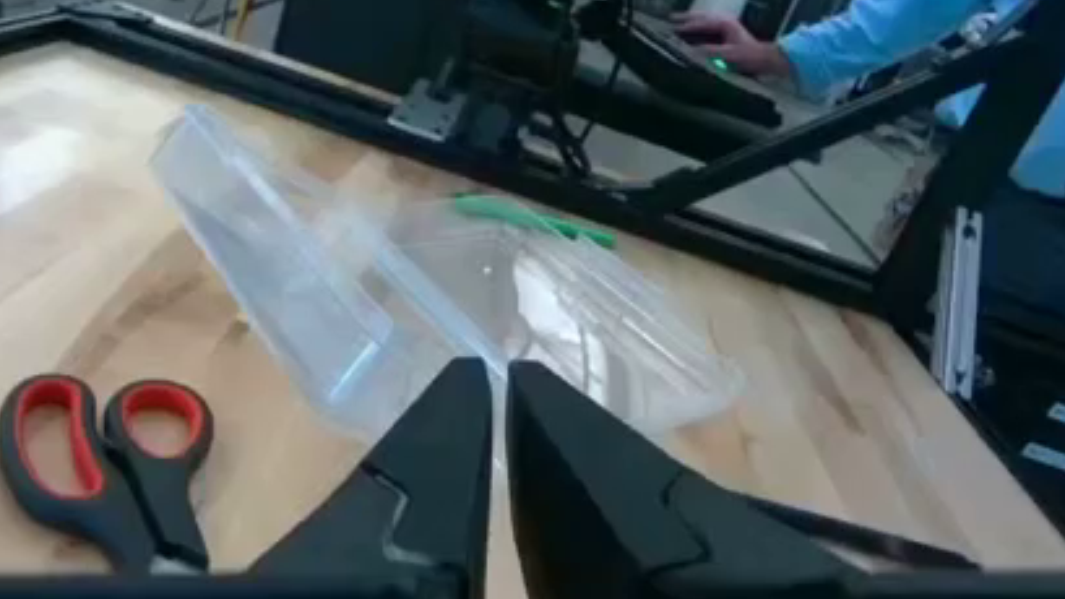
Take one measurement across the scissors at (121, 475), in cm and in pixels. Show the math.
Real size ≈ 6.0 cm
Opposite edges: (2, 470), (192, 478)
Apparent size = √((192 - 2)² + (478 - 470)²) = 190 px
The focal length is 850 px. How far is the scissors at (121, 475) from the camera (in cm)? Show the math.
Depth = focal length × real size / apparent size = 850 × 6.0 / 190 = 26.8 cm
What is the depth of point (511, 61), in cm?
65.3
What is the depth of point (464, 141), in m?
0.696
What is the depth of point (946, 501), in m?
0.445
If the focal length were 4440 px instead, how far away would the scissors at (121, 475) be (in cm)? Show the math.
Depth = focal length × real size / apparent size = 4440 × 6.0 / 190 = 140.2 cm
